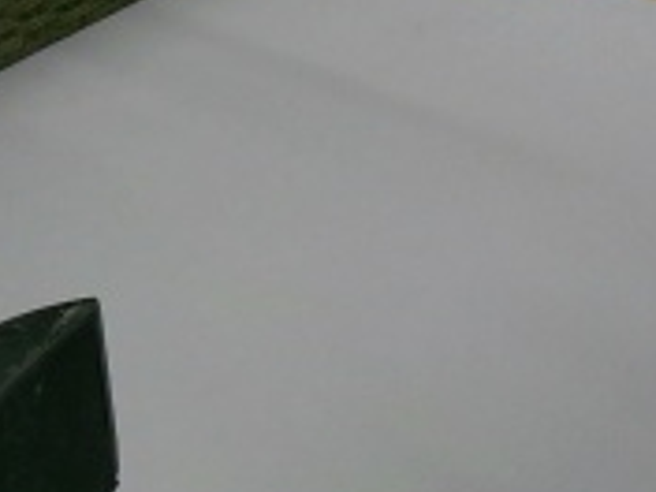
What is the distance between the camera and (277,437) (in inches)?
10.25

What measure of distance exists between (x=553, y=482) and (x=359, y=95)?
23.0 centimetres

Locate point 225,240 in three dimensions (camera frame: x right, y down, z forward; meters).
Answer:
(-0.041, -0.002, 0.336)

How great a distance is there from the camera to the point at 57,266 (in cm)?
33.7

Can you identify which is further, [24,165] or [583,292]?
[24,165]

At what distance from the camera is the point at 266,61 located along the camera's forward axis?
44.0 centimetres

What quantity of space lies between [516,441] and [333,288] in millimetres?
94

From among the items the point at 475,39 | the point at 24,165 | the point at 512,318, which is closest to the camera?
the point at 512,318

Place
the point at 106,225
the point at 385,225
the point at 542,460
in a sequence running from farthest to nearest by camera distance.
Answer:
the point at 106,225, the point at 385,225, the point at 542,460

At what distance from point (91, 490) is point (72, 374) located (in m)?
0.013

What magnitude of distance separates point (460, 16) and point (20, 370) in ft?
1.358

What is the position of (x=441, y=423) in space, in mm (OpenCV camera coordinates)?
(37, 57, 255)

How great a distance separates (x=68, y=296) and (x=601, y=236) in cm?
20.8

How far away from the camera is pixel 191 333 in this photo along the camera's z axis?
0.982 feet

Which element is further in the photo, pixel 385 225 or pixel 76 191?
pixel 76 191

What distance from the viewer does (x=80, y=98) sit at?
1.423 feet

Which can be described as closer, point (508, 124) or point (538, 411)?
point (538, 411)

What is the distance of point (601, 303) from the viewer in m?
0.283

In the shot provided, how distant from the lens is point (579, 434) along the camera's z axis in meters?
0.245

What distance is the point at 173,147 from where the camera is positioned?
1.282ft

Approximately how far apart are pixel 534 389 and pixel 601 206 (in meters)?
0.098

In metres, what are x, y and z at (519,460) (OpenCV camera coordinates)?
(0.059, 0.066, 0.241)

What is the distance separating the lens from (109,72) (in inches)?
17.74
